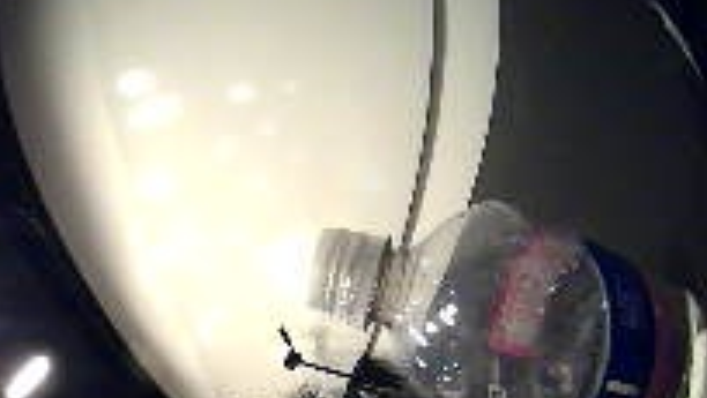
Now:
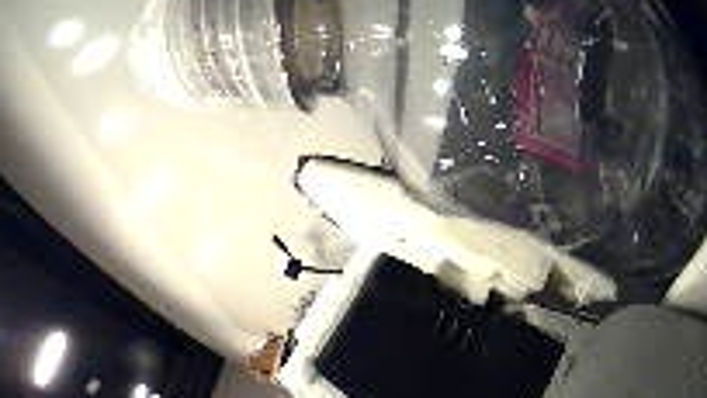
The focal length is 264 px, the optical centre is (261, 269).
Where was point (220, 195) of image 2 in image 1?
[239, 279]
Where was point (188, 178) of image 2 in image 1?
[214, 257]
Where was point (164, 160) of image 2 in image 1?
[197, 236]
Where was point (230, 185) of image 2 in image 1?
[251, 272]
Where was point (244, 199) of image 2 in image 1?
[260, 287]
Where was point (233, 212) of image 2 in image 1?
[247, 297]
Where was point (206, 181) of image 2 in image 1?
[229, 264]
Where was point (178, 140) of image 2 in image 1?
[214, 222]
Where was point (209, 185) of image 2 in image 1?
[232, 268]
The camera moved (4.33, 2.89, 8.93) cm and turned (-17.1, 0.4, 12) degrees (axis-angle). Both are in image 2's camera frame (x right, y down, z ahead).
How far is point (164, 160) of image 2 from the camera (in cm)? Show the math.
In image 1: (197, 236)
Lens distortion: too large to triangulate
Depth by eye ≈ 111.2 cm
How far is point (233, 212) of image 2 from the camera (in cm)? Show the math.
In image 1: (247, 297)
Lens distortion: small
With the camera's turn undone = (247, 297) rotated by (17.1, -0.4, -12) degrees = (243, 221)
Parallax in x = 243 - 233 = 10 px
Pixels from centre = 243 - 261 = -18 px
Depth = (focal length * move right - pixels from centre * move ahead) / parallax = (264 * 4.33 - (-18) * 8.93) / 10 = (1143.12 - (-160.74)) / 10 = 1303.86 / 10 = 130.4 cm
